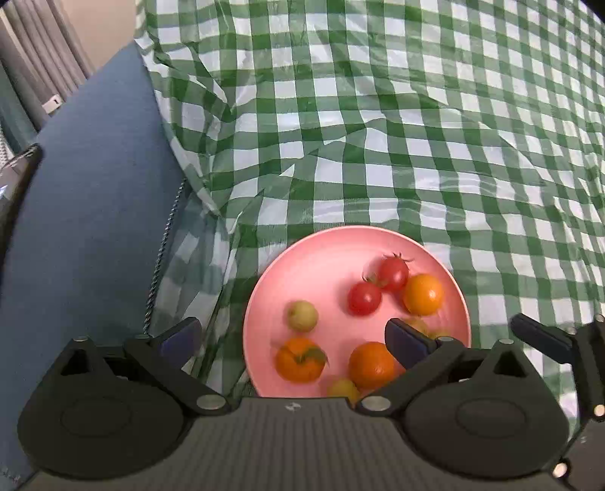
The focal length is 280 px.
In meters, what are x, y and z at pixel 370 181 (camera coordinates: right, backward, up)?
(0.089, -0.316, 0.083)

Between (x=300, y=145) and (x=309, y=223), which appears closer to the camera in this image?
(x=309, y=223)

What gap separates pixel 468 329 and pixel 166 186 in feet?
1.039

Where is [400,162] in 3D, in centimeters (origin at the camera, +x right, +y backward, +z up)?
(13.4, -32.5, 11.2)

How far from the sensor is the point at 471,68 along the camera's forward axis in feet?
1.051

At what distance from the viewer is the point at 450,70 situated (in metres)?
0.329

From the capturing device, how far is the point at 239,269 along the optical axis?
0.878ft

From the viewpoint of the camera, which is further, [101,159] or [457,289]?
[457,289]

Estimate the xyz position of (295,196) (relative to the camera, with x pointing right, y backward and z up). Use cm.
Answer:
(0.1, -30.8, 6.1)

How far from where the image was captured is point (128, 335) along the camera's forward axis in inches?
7.58

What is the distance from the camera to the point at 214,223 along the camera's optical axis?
0.272 meters

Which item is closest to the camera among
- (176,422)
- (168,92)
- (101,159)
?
(176,422)

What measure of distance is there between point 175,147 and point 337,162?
0.616 feet

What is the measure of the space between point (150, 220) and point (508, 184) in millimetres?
439

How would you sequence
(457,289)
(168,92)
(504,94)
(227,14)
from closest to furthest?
(457,289) → (168,92) → (227,14) → (504,94)

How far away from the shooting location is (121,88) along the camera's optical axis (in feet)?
0.723

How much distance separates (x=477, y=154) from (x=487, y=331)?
247 millimetres

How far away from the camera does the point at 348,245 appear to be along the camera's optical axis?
0.866 feet

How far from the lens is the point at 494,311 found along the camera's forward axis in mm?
231

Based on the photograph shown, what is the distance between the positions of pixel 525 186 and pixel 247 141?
1.318ft

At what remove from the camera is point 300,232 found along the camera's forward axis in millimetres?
290

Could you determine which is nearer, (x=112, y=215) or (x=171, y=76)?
(x=112, y=215)

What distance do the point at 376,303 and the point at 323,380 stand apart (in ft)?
0.261
